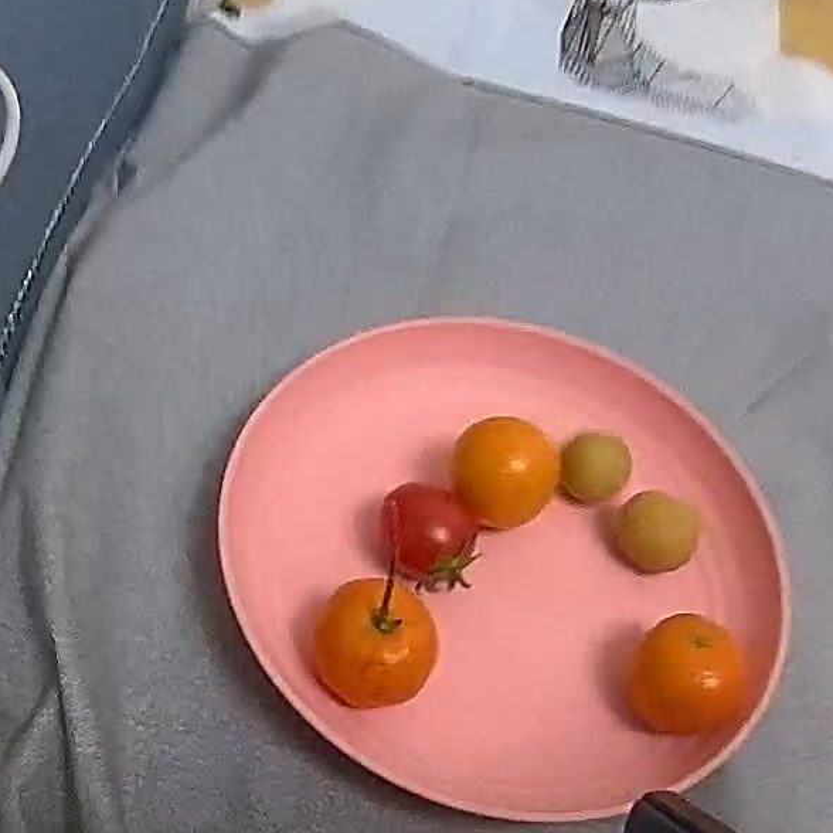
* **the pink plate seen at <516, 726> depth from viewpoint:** 33cm
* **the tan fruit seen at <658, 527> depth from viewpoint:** 36cm
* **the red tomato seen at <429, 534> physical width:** 3cm
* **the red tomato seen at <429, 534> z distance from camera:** 34cm
